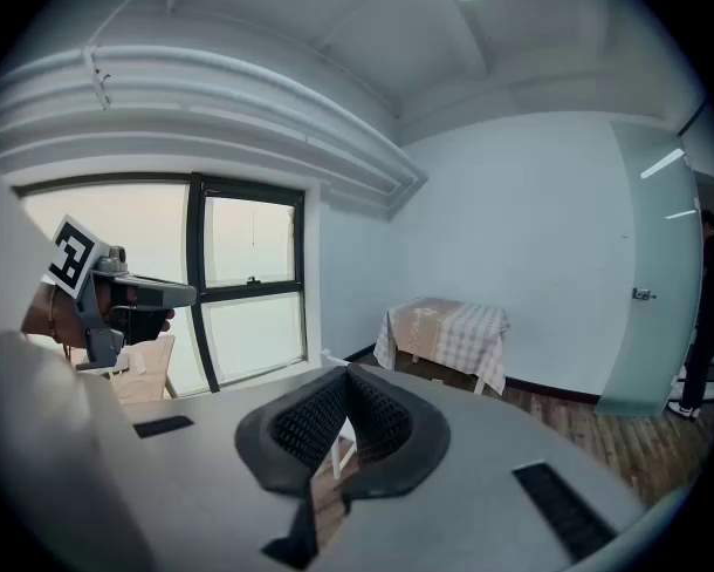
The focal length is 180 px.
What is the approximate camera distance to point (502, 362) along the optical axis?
78.4 centimetres

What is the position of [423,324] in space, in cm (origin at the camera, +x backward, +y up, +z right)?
(-117.3, -26.2, 45.2)

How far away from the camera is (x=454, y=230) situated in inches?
60.74

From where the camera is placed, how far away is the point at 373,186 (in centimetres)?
181.1

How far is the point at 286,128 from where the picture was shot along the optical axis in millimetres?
909

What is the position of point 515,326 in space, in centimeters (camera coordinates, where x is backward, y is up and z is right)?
(-122.9, -35.7, 135.9)

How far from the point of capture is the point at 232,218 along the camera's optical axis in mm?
1133

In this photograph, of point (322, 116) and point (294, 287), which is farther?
point (294, 287)

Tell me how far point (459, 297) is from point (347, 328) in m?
1.137

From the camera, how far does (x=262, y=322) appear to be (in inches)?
56.76

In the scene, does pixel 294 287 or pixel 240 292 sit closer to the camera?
pixel 240 292

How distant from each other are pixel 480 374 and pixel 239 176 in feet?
6.932

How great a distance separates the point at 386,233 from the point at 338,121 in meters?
1.315

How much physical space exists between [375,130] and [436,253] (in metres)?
1.236

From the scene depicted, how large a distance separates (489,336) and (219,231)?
6.295ft

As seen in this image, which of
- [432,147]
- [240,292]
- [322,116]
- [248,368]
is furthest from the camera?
[432,147]

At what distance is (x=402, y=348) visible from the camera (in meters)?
1.298

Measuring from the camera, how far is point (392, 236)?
2047mm

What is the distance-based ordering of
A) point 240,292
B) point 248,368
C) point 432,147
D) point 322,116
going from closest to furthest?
1. point 322,116
2. point 240,292
3. point 248,368
4. point 432,147

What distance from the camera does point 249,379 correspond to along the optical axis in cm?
134.7

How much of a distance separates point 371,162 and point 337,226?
655 mm

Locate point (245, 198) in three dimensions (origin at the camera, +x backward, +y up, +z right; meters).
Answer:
(-1.146, 0.670, -0.862)

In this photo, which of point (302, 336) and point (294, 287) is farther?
point (302, 336)
